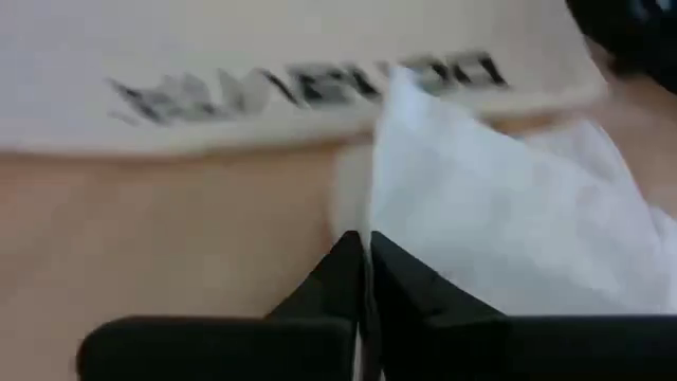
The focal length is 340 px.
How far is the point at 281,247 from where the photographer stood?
5.66 inches

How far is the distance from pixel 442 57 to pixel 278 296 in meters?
0.145

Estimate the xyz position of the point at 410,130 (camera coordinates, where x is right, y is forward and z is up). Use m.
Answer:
(0.034, 0.161, 0.028)

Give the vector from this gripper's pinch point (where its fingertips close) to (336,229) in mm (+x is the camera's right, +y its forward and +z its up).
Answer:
(-11, 38, 2)

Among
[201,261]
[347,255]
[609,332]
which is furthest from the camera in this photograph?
[201,261]

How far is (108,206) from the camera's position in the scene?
13.6cm

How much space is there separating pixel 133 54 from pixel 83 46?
0.019 metres

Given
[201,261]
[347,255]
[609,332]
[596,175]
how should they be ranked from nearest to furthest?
1. [609,332]
2. [347,255]
3. [201,261]
4. [596,175]

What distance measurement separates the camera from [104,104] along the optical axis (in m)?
0.136

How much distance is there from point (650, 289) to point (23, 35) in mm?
297

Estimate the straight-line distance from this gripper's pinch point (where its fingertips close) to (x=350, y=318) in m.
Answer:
0.051

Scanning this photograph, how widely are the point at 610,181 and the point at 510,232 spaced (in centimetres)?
7.5

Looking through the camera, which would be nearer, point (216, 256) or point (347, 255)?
point (347, 255)

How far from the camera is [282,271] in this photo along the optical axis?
0.140 m

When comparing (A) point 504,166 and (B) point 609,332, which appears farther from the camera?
(A) point 504,166

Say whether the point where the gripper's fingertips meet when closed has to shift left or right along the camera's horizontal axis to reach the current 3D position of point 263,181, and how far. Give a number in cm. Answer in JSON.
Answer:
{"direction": "left", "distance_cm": 4.3}

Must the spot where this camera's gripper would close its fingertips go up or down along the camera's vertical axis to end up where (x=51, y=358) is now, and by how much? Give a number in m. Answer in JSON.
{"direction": "down", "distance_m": 0.037}

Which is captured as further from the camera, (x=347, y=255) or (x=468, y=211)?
(x=468, y=211)

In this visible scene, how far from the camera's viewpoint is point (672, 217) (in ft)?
0.640

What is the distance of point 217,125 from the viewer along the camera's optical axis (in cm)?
14.6

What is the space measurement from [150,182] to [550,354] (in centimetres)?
14.8

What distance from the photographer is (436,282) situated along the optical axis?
0.234 feet

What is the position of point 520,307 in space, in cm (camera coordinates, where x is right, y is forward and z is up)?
(8.1, 15.0, -5.1)

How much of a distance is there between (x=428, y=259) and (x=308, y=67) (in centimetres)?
10.5

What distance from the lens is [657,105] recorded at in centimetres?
24.0

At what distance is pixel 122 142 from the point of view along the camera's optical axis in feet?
0.438

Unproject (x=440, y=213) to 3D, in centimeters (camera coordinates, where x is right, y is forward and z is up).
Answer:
(4.6, 15.4, -1.0)
